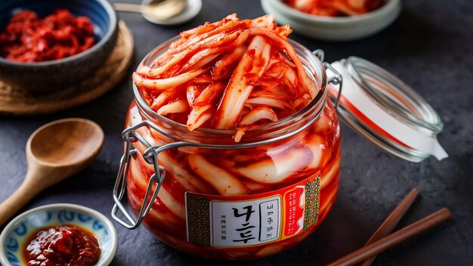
In this picture, how far from the camera is the glass jar lid? Roughly is fine. Reply in plain English.
=> The glass jar lid has a depth from the camera of 56 cm.
i need the depth for the glass jar
Roughly is fine. Reply in plain English.
=> Along the camera's viewing axis, the glass jar is 48 cm out.
Estimate the real-world distance between the glass jar seen at <233, 177> and the jar glass rim seen at <282, 123>. Roughly is fine. Reply in plain English.
=> Taking depth into account, the glass jar seen at <233, 177> and the jar glass rim seen at <282, 123> are 4 cm apart.
In this photo, does the wire bail closure seen at <157, 149> lie less than 27 cm from the point the shot was taken from?
=> no
Give me the direct distance from the spot at pixel <63, 147> to the wire bail closure seen at <157, 149>. Roughly is fine. Reply in plain English.
=> Going straight from the spot at pixel <63, 147> to the wire bail closure seen at <157, 149> covers 16 cm.
Estimate the true distance between the jar label seen at <252, 214> and the glass jar lid seen at <386, 111>. Roughly is fine. Reply in plain English.
=> The vector from the jar label seen at <252, 214> to the glass jar lid seen at <386, 111> has a length of 12 cm.
Give an estimate of the distance between the spot at pixel <284, 134> and the spot at pixel <406, 130>. Roughly is fine. Reply in plain English.
=> The spot at pixel <406, 130> lies at a distance from the spot at pixel <284, 134> of about 11 cm.
Tell me how far into the scene the jar label sits, measured from the camera. Roughly is fine. Reply in plain English.
=> Seen from the camera, the jar label lies at a depth of 49 cm.
